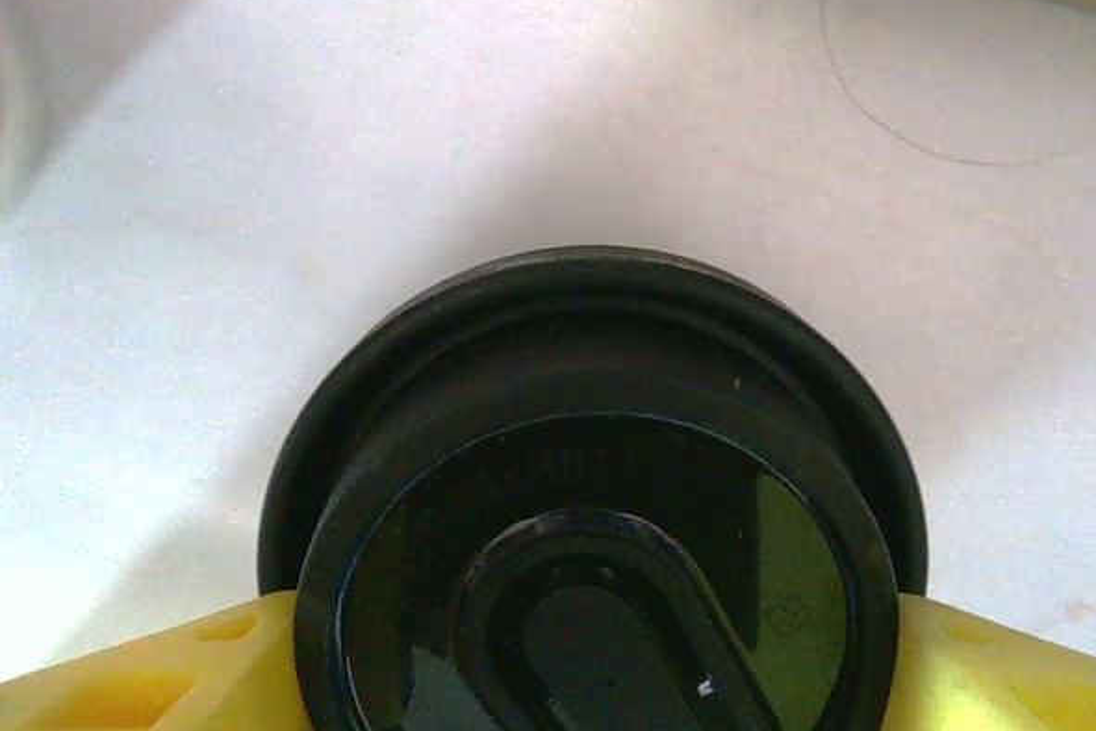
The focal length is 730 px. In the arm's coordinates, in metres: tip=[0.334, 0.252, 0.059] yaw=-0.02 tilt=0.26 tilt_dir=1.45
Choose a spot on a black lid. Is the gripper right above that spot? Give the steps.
Black lid: pixel (594, 487)
Going straight down, the gripper lands at: (600, 635)
Offset right in the image ≈ -0.001 m
Offset up in the image ≈ 0.024 m
Image right, in the arm's axes = (cos(yaw), sin(yaw)) = (cos(-0.02), sin(-0.02)) = (1.000, -0.020)
Image up, in the arm's axes = (-sin(yaw), cos(yaw)) = (0.020, 1.000)
Move = offset right × image right + offset up × image up = -0.001 × (1.000, -0.020) + 0.024 × (0.020, 1.000) = (-0.001, 0.024) m
New position = tip + move = (0.334, 0.252) + (-0.001, 0.024) = (0.333, 0.276) m
Distance to move = √((-0.001)² + 0.024²) = 0.024 m
Lined up (within 0.02 m)? 0.024 ≥ 0.02, so no
